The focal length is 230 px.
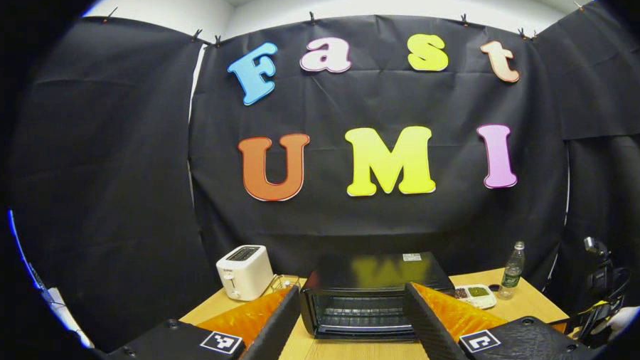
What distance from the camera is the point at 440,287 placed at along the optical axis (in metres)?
0.335

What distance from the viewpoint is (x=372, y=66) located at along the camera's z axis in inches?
30.76

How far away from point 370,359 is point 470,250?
0.612 m

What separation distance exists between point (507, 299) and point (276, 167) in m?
0.939

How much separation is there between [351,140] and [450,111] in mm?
411

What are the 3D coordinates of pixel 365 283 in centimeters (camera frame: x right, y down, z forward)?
(8.4, 23.2, 39.9)

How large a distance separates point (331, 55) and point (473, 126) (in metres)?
0.657

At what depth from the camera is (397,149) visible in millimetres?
769

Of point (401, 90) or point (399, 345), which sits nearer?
point (399, 345)

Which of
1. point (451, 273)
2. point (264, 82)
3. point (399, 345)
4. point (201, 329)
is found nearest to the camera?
point (201, 329)

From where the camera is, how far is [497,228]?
2.175 feet

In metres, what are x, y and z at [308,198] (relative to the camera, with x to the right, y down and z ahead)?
(-0.041, 0.074, 0.823)

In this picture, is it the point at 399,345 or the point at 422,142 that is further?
the point at 422,142

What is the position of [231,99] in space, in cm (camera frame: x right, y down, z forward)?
(-40.1, -40.3, 89.3)

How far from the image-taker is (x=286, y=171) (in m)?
0.844

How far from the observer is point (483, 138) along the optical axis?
2.261 ft

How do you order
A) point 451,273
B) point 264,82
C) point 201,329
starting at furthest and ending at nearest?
point 264,82
point 451,273
point 201,329

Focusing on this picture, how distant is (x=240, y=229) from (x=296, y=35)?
3.241ft

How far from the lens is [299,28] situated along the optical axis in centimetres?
83.6

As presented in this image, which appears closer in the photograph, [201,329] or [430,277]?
[201,329]

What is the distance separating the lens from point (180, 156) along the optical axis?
2.769ft

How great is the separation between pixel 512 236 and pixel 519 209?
132 mm

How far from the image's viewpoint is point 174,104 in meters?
0.796
